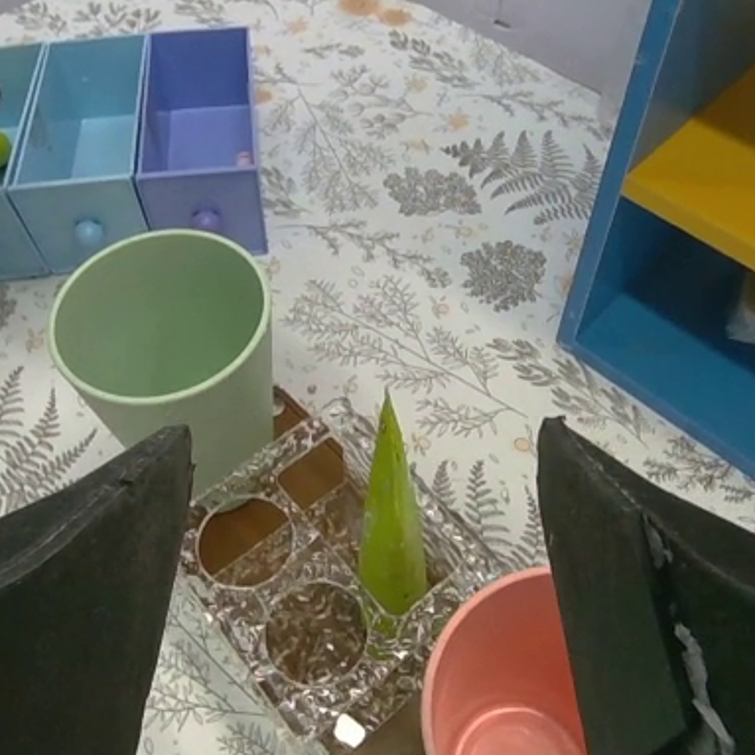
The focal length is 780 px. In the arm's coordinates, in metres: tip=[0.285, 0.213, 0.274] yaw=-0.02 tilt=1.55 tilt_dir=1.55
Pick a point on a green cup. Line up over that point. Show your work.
Green cup: at (158, 336)
Going straight down, the gripper lands at: (376, 672)
Gap right in the picture ≈ -0.103 m
Gap up in the picture ≈ 0.154 m
Picture right, in the arm's axes = (cos(yaw), sin(yaw)) = (cos(-0.02), sin(-0.02)) = (1.000, -0.020)
Picture up, in the arm's axes = (-sin(yaw), cos(yaw)) = (0.020, 1.000)
Move = gap right × picture right + gap up × picture up = -0.103 × (1.000, -0.020) + 0.154 × (0.020, 1.000) = (-0.100, 0.156) m
New position = tip + move = (0.285, 0.213) + (-0.100, 0.156) = (0.185, 0.369) m
Length of the move = √((-0.100)² + 0.156²) = 0.185 m
Lined up before the move (within 0.02 m)? 0.185 ≥ 0.02, so no
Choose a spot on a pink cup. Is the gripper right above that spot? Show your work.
Pink cup: at (503, 744)
Going straight down, the gripper lands at: (376, 672)
Gap right in the picture ≈ 0.052 m
Gap up in the picture ≈ -0.007 m
Picture right, in the arm's axes = (cos(yaw), sin(yaw)) = (cos(-0.02), sin(-0.02)) = (1.000, -0.020)
Picture up, in the arm's axes = (-sin(yaw), cos(yaw)) = (0.020, 1.000)
Move = gap right × picture right + gap up × picture up = 0.052 × (1.000, -0.020) + (-0.007) × (0.020, 1.000) = (0.052, -0.008) m
New position = tip + move = (0.285, 0.213) + (0.052, -0.008) = (0.337, 0.205) m
Length of the move = √(0.052² + (-0.008)²) = 0.053 m
Lined up (within 0.02 m)? 0.053 ≥ 0.02, so no
